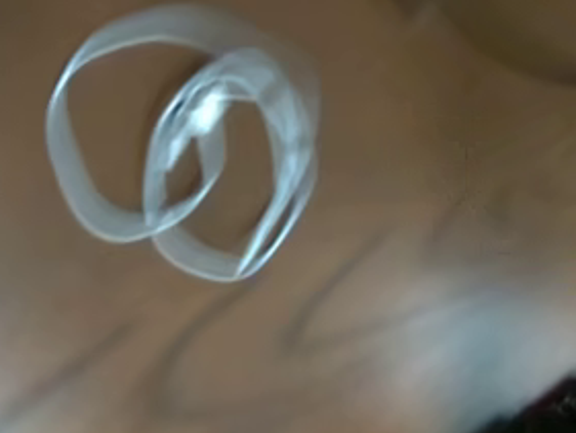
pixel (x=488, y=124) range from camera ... 0.531 m
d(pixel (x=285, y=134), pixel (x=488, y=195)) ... 0.222 m
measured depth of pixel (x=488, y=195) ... 0.536 m
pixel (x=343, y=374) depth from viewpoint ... 0.428 m
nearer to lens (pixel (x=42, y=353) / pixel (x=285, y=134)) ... pixel (x=42, y=353)
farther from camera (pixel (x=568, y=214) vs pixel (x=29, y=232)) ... pixel (x=568, y=214)
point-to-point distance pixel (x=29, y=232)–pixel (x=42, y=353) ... 0.054 m
